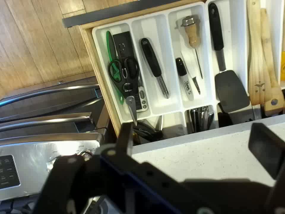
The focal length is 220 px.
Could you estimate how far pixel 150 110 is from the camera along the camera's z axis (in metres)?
0.659

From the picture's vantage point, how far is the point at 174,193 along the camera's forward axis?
0.264 feet

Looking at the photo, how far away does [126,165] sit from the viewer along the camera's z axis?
0.103m

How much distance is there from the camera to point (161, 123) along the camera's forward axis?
0.696 m

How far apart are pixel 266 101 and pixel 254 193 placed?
665 mm

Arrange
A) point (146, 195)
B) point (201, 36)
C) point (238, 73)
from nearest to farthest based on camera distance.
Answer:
point (146, 195) → point (201, 36) → point (238, 73)

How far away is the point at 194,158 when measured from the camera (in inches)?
24.56

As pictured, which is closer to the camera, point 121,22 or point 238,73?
point 121,22

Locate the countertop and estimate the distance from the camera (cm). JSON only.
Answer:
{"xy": [200, 157], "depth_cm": 62.3}

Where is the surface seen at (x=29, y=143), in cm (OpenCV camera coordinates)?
(-31.0, 10.0, 61.0)

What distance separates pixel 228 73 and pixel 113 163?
621 millimetres

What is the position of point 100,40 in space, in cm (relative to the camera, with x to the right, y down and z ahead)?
(-11.0, -17.6, 58.3)

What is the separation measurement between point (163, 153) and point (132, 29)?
0.349 metres

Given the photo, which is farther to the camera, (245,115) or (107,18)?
(245,115)

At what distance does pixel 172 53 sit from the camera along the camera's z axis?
0.590 m

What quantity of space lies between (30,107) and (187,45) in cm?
89.1

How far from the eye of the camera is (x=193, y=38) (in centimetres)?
58.8

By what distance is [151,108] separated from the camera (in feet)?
2.162
